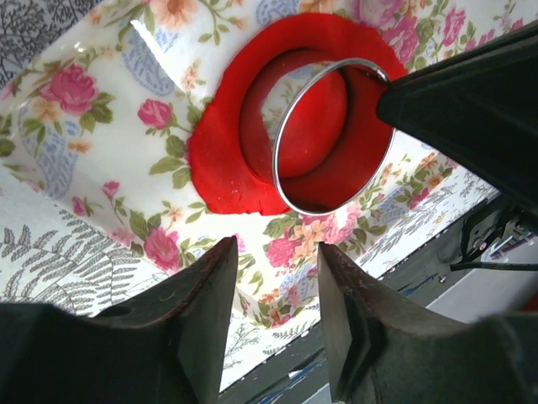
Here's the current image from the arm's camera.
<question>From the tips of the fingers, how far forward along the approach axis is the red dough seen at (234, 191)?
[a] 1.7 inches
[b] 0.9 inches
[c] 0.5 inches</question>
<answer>a</answer>
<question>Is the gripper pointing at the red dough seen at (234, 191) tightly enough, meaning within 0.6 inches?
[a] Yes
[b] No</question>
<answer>b</answer>
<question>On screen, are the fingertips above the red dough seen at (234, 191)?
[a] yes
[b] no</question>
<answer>b</answer>
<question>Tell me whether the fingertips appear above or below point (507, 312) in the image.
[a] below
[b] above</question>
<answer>b</answer>
